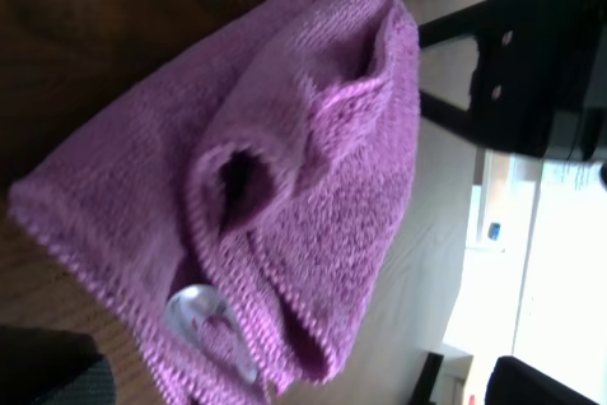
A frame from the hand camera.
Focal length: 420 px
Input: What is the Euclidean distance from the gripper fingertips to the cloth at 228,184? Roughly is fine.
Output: About 5 centimetres from the cloth at 228,184.
